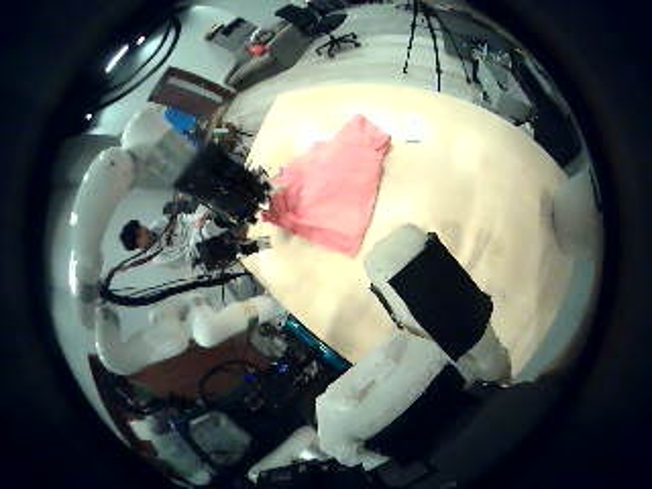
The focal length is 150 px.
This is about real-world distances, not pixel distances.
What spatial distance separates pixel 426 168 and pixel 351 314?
38.1 cm

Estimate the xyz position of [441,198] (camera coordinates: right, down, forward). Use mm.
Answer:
(243, -85, 255)

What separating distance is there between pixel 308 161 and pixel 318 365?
2.239ft

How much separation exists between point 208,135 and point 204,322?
135.5cm

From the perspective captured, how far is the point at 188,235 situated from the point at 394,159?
64.91 inches

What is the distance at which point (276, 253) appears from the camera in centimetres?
49.6

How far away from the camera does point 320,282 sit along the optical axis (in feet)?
1.327

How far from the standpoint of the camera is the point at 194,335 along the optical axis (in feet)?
0.922

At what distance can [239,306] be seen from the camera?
415mm

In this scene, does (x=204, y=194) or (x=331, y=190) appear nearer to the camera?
(x=204, y=194)

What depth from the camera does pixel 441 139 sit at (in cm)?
24.2

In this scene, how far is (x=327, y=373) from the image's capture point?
0.439 m

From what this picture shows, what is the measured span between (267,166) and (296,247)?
13.41 inches

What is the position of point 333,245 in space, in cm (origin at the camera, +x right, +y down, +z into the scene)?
(3.0, 1.2, 37.3)

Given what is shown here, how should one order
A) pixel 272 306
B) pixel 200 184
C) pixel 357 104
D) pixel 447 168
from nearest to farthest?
pixel 200 184 < pixel 447 168 < pixel 357 104 < pixel 272 306

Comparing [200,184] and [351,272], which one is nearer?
[200,184]

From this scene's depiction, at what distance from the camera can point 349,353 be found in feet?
1.161

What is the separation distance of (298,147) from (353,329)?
55.9cm

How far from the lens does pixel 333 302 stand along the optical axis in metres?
0.385

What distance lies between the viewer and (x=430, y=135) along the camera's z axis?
25.3 centimetres

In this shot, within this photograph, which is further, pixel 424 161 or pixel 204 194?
pixel 424 161

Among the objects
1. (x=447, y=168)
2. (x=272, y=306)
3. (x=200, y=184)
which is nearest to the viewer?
(x=200, y=184)

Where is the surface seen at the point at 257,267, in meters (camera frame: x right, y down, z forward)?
(-0.238, 0.103, 0.550)
